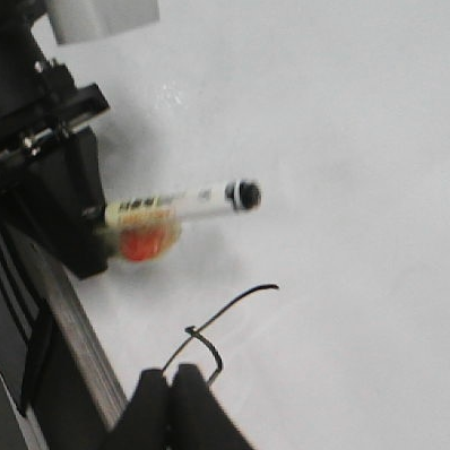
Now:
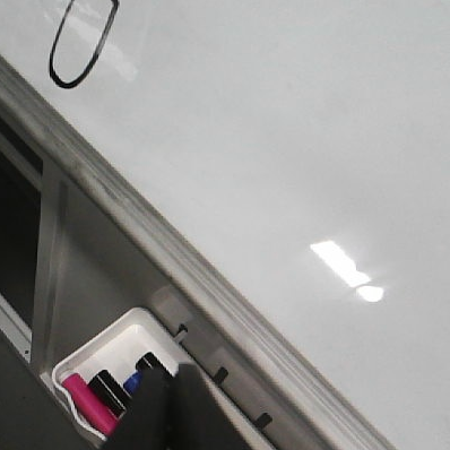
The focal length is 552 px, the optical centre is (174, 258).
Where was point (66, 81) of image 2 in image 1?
hidden
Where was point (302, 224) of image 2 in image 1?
out of view
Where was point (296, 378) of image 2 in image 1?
out of view
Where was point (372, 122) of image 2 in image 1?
out of view
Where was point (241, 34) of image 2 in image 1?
[330, 437]
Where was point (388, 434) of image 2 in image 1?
out of view
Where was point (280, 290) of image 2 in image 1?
out of view
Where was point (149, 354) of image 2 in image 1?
out of view
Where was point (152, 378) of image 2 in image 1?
on the gripper
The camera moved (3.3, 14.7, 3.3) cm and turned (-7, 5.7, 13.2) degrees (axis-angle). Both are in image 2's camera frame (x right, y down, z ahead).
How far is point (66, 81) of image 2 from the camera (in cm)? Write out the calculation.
Same point in image 1: hidden, so can't triangulate
Depth: about 30.8 cm
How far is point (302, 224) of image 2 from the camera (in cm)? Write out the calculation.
Same point in image 1: out of view, so can't triangulate
Depth: about 26.2 cm
